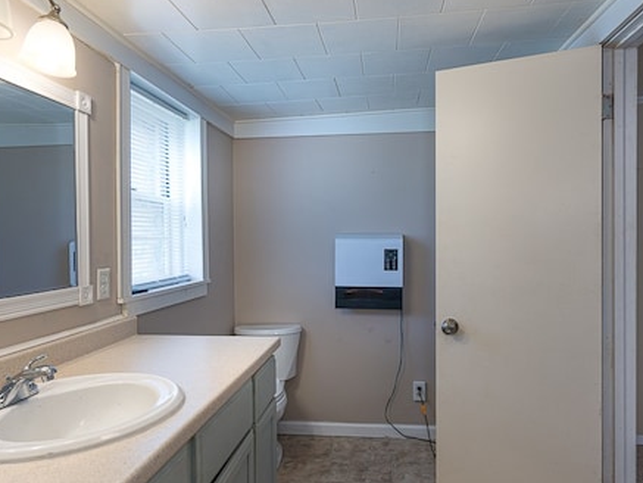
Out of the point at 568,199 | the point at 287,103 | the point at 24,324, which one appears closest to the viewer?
the point at 24,324

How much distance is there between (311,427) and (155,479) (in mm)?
2007

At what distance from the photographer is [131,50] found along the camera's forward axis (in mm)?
1684

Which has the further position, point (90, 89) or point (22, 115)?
point (90, 89)

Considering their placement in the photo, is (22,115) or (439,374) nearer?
(22,115)

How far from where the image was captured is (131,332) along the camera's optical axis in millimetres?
1641

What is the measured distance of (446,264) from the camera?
64.2 inches

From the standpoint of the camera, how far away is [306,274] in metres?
2.64

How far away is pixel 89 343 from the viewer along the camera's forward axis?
1.40 metres

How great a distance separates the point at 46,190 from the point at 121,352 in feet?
1.96

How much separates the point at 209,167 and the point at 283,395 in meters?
1.43

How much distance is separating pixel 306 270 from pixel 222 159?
0.92 metres

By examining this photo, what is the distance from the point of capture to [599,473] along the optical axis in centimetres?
142

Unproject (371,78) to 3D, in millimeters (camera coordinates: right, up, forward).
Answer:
(262, 842, 2001)

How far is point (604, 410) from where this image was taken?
145 centimetres

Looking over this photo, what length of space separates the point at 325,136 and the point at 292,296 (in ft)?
3.66

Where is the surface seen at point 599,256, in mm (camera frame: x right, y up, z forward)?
(1047, -58, 1410)

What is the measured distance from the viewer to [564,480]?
1456 mm

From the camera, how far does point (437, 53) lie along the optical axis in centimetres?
172

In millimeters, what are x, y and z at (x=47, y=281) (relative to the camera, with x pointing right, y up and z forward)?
(-887, -132, 1286)

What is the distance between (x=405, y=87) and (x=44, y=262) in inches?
72.4

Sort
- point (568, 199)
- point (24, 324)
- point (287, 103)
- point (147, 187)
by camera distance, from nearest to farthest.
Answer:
point (24, 324)
point (568, 199)
point (147, 187)
point (287, 103)

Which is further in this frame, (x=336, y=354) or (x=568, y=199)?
(x=336, y=354)
